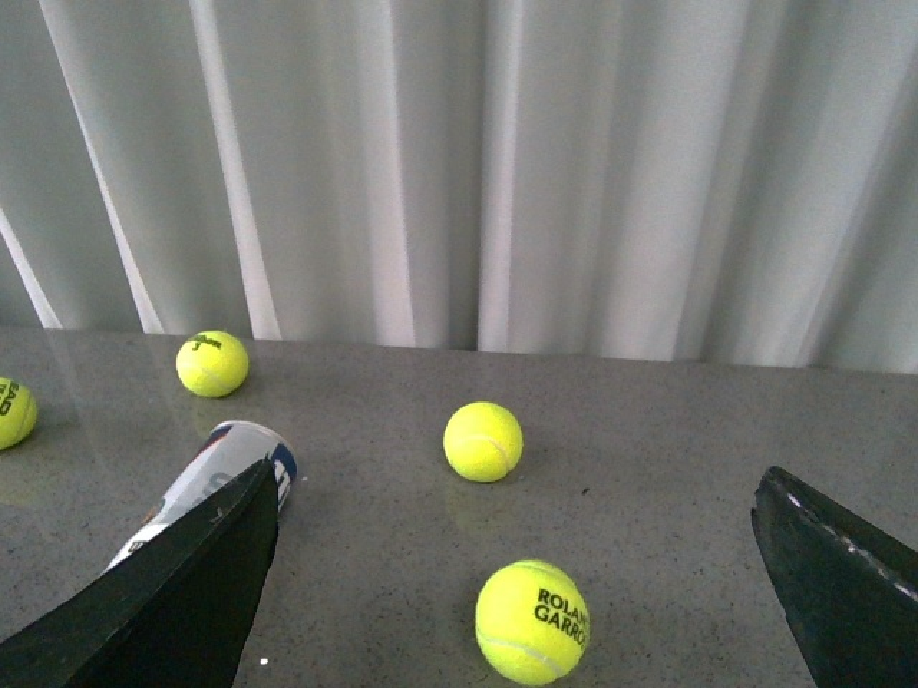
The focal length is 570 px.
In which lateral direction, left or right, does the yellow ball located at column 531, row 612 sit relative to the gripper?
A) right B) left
A)
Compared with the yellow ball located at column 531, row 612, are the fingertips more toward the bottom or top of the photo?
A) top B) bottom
A)
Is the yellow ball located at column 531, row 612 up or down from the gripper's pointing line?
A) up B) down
B)
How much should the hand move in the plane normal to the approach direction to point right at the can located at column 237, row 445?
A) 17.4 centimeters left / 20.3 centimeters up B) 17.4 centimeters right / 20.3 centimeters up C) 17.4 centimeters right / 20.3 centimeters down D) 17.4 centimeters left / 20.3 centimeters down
D)
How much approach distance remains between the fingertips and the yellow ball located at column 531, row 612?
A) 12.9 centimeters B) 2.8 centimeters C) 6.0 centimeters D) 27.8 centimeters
A)
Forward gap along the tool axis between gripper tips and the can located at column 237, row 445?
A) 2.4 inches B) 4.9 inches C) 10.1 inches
C)
